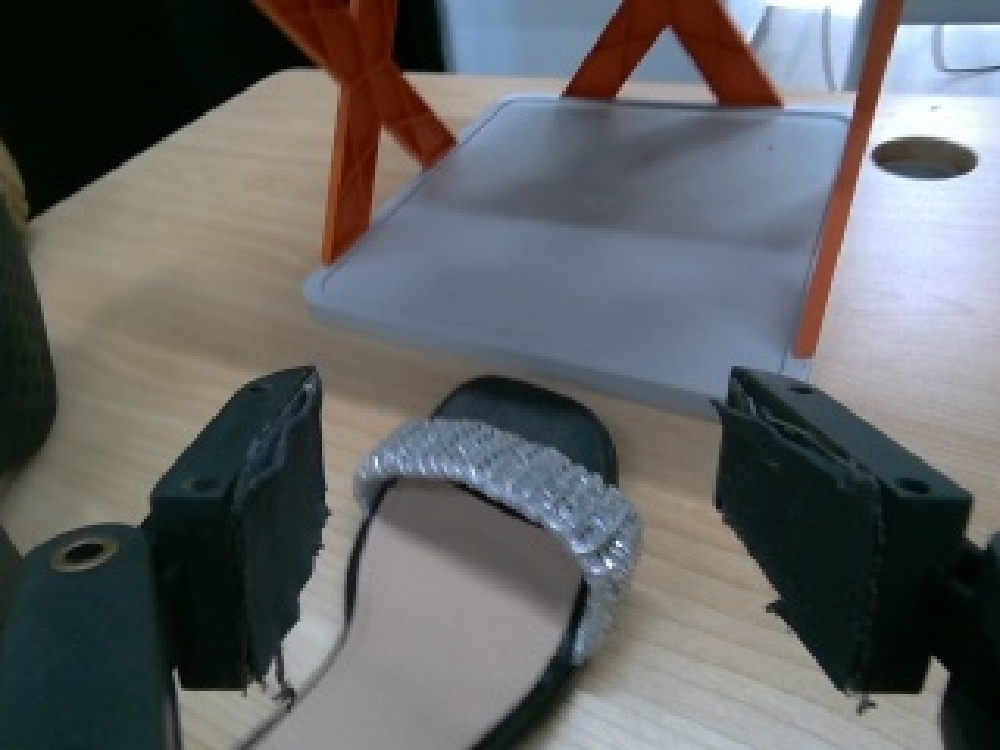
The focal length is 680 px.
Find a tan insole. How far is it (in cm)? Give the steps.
Pixel: (467, 589)
Endpoints: (353, 612), (520, 698)
Apparent size = √((520 - 353)² + (698 - 612)²) = 188 px
Real size ≈ 5.6 cm
Depth = focal length × real size / apparent size = 680 × 5.6 / 188 = 20.3 cm
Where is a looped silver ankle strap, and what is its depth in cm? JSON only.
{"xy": [464, 451], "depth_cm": 20.7}
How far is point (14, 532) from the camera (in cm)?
27.6
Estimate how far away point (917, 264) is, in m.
0.307
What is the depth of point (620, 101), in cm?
45.8
